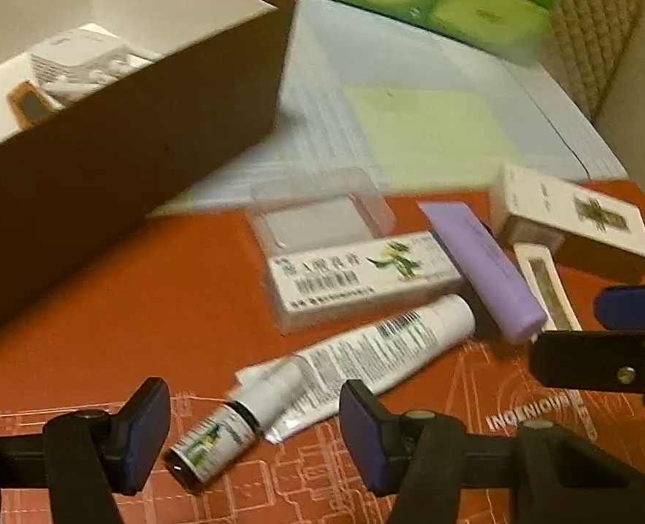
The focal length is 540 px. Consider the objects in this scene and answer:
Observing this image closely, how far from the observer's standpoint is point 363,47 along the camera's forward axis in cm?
53.1

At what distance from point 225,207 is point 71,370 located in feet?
0.502

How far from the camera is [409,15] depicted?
0.574m

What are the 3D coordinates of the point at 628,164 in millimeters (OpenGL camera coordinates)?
(640, 197, -982)

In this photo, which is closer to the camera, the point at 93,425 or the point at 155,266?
the point at 93,425

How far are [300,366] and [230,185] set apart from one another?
152 millimetres

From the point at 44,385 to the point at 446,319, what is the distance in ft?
0.757

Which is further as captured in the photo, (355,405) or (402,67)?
(402,67)

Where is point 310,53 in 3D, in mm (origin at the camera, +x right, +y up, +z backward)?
(-9, 204, -504)

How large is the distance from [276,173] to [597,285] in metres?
0.268

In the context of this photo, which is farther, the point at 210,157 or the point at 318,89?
the point at 318,89

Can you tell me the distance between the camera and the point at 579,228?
1.233ft

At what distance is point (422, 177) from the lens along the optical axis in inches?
16.71

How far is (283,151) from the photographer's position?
1.345ft

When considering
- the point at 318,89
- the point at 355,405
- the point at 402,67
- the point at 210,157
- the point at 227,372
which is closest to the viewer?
the point at 355,405

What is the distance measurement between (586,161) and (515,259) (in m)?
0.208

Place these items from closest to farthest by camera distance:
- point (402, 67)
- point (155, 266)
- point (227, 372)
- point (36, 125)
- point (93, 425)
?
1. point (93, 425)
2. point (36, 125)
3. point (227, 372)
4. point (155, 266)
5. point (402, 67)

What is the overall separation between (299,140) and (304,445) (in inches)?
9.52

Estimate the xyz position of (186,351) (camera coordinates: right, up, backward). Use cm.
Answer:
(-7.6, -5.1, -29.5)

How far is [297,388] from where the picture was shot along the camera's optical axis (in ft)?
0.912

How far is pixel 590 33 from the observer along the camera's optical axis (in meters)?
0.824

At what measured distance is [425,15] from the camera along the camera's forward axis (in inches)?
22.36

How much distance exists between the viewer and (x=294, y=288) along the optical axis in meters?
0.306
